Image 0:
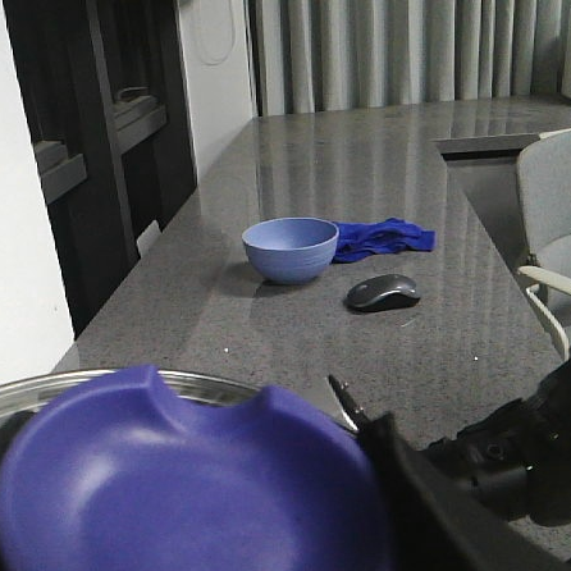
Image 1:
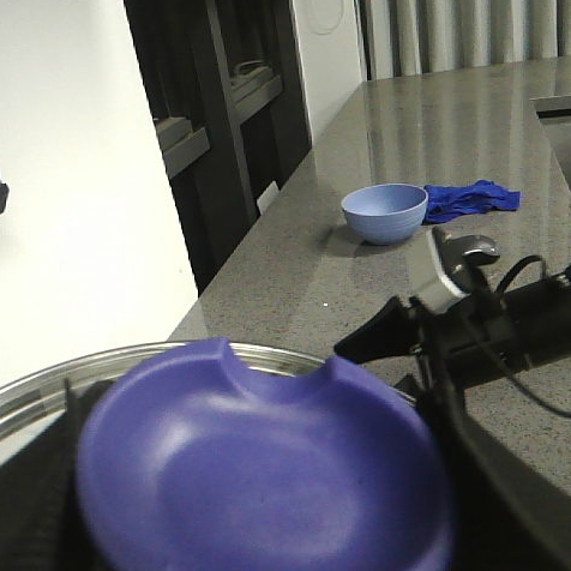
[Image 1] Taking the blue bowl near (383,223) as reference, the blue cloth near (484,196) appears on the right side in the photo.
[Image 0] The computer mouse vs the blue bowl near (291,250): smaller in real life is the computer mouse.
